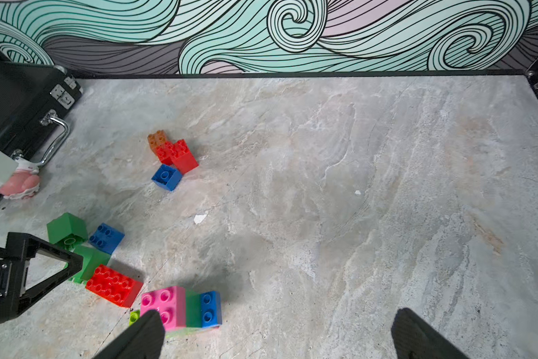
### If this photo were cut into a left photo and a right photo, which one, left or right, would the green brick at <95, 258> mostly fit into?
left

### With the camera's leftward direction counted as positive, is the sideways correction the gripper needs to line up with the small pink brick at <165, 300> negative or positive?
positive

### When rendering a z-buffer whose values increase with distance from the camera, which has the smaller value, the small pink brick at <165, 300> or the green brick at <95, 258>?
the small pink brick

